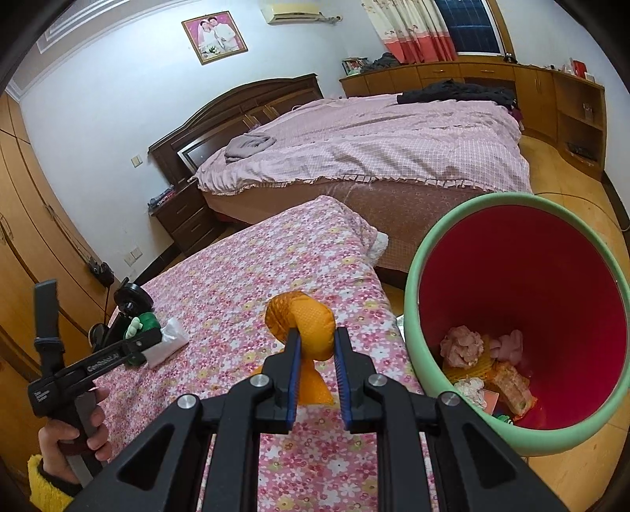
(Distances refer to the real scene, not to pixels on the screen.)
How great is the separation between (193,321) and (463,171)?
59.2 cm

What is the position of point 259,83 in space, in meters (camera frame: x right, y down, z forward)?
(-0.586, -1.976, 1.886)

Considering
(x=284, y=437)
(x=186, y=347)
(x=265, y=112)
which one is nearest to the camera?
(x=284, y=437)

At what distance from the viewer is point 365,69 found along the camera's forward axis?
7.370 ft

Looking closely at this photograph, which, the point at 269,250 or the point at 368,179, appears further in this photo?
the point at 368,179

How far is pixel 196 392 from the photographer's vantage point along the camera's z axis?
0.659ft

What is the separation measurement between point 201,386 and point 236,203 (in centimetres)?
128.6

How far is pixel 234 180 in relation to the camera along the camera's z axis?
4.028 ft

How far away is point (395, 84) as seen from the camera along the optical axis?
7.022 ft

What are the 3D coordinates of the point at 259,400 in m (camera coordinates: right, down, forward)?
(-0.018, 0.041, 0.068)

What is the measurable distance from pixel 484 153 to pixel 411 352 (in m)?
0.540

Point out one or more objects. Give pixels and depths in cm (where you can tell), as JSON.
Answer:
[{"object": "orange mesh wrapper", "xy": [301, 321]}, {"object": "bin", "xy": [429, 252], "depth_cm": 20.1}]

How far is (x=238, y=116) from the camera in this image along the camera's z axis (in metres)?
1.893

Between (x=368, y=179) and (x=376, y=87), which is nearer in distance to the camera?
(x=368, y=179)

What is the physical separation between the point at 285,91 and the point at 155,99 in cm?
139.5

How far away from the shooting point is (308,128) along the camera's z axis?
142.4 centimetres

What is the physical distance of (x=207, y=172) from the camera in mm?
1579

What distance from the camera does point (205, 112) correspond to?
167.4cm
